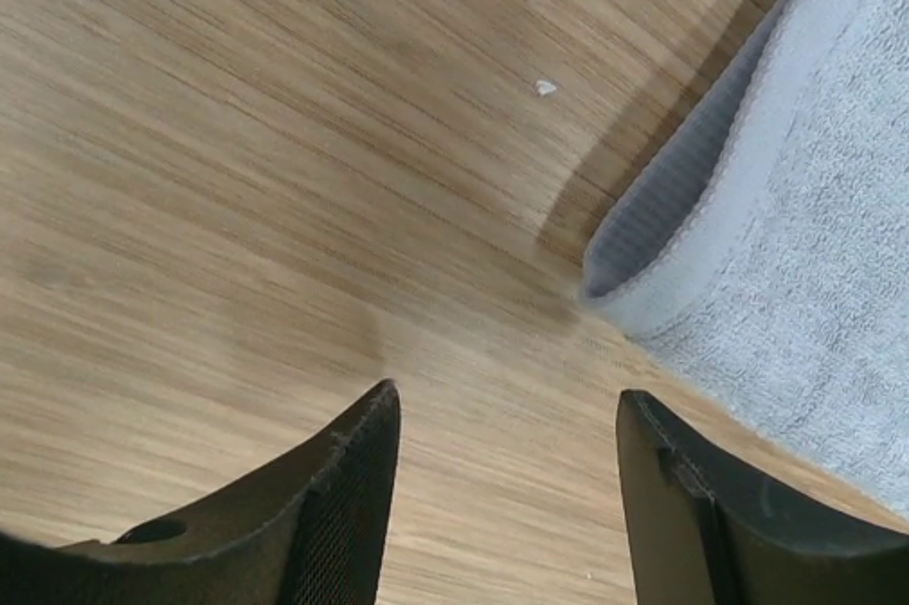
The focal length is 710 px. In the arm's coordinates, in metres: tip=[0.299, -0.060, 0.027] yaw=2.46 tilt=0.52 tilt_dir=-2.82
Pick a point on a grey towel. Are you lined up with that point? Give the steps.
Grey towel: pixel (857, 247)
Going straight down, the gripper lands at: (492, 362)
Gap right in the image ≈ 0.096 m
Gap up in the image ≈ 0.020 m
Image right, in the arm's axes = (cos(yaw), sin(yaw)) = (cos(2.46), sin(2.46)) = (-0.777, 0.630)
Image up, in the arm's axes = (-sin(yaw), cos(yaw)) = (-0.630, -0.777)
Move = gap right × image right + gap up × image up = 0.096 × (-0.777, 0.630) + 0.020 × (-0.630, -0.777) = (-0.087, 0.045) m
Target = tip + move = (0.299, -0.060) + (-0.087, 0.045) = (0.212, -0.015) m
Length of the move = √((-0.087)² + 0.045²) = 0.098 m
Lined up (within 0.02 m)? 0.098 ≥ 0.02, so no
